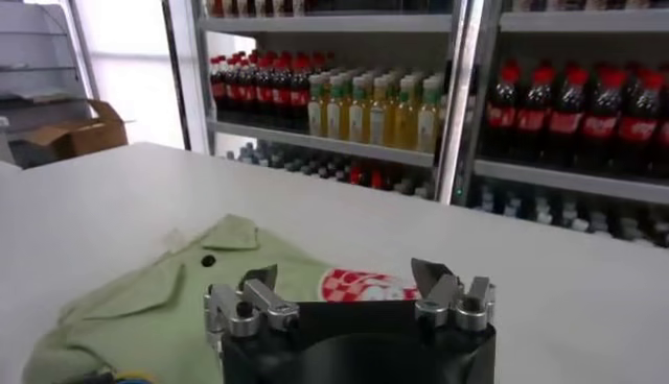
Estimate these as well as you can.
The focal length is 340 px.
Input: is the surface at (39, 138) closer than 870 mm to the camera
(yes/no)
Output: no
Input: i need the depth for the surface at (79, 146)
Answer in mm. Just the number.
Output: 2082
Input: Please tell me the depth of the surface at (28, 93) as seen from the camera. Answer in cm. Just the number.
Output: 227.8
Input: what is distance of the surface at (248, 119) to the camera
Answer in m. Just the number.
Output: 1.197
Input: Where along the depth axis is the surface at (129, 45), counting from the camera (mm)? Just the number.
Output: 2194
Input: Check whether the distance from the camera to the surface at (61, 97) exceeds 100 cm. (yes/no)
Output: yes
